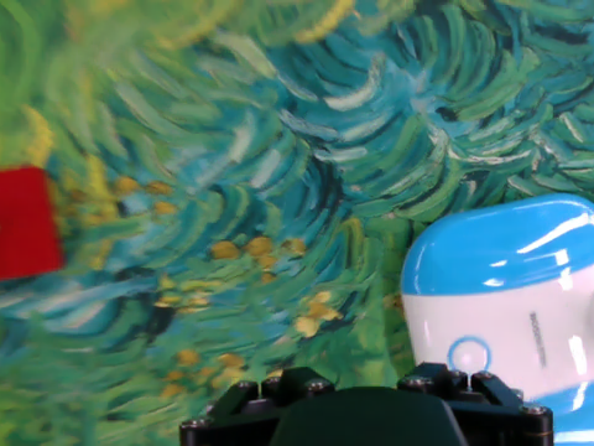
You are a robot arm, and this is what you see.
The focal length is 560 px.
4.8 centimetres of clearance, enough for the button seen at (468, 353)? Yes
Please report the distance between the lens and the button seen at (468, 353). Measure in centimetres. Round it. 35 centimetres
